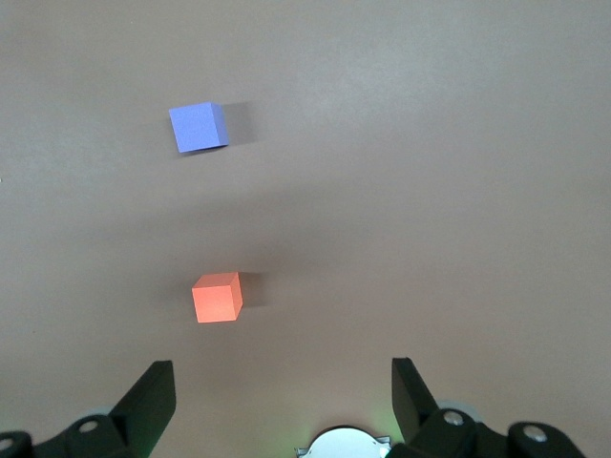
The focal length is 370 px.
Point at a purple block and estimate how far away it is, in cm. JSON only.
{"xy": [200, 128], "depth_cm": 50.9}
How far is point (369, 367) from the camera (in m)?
0.672
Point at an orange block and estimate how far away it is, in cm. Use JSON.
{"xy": [217, 298], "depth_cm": 57.9}
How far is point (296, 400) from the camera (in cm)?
69.4
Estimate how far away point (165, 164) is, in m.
0.584
